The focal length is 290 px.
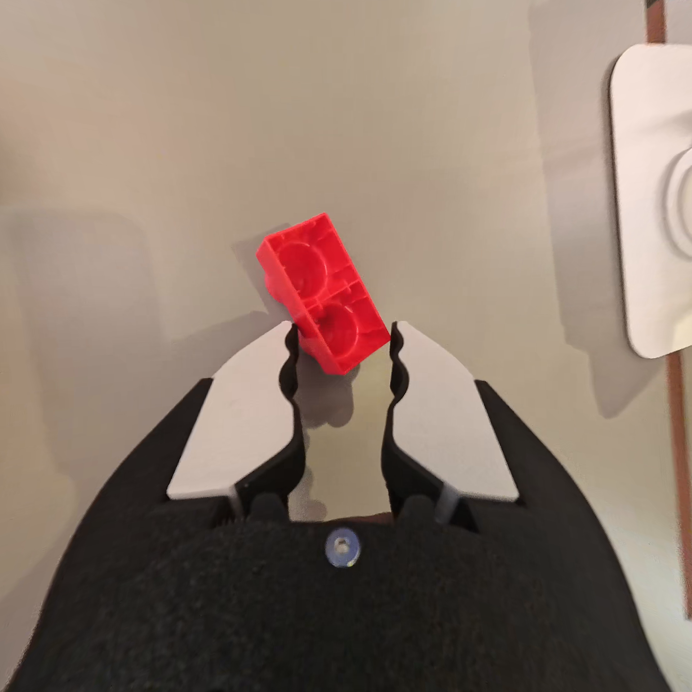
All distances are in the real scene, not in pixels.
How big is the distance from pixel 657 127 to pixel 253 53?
286 mm

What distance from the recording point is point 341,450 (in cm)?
17.4

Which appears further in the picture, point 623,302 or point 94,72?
point 623,302

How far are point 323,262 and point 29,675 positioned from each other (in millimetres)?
127

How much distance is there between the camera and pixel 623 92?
20.3 cm

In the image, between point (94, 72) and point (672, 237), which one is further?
point (672, 237)

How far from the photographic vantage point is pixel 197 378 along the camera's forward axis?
14.9 centimetres

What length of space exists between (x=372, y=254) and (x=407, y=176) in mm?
51

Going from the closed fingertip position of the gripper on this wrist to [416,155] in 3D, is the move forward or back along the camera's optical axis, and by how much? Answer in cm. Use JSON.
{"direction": "forward", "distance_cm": 2.8}

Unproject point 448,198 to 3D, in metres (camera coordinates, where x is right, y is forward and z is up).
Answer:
(0.064, 0.179, 0.091)

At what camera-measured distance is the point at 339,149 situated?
0.521 feet

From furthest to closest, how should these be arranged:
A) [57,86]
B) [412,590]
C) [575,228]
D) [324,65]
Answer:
[575,228] > [324,65] > [57,86] > [412,590]

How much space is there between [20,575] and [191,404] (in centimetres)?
15.0

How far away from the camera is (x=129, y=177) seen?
134 millimetres

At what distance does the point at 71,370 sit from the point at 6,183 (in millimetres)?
82

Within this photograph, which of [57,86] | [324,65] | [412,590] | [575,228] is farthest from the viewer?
[575,228]

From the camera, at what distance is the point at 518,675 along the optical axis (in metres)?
0.04

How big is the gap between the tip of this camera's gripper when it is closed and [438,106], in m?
0.15

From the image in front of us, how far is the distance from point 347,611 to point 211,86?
201 mm

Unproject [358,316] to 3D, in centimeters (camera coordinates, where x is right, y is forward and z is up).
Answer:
(0.6, 13.7, 1.4)

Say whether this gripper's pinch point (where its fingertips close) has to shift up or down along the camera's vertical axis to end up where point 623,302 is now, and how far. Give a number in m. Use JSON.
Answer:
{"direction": "up", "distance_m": 0.024}

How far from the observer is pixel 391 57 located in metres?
0.16

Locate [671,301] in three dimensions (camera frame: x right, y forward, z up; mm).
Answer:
(263, 235, 36)

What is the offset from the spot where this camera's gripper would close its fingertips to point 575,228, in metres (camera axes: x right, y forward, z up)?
(0.165, 0.064, 0.075)

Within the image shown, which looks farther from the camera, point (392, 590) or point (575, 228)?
point (575, 228)

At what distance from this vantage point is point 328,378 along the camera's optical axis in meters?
0.17

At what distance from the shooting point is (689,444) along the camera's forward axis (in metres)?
0.26
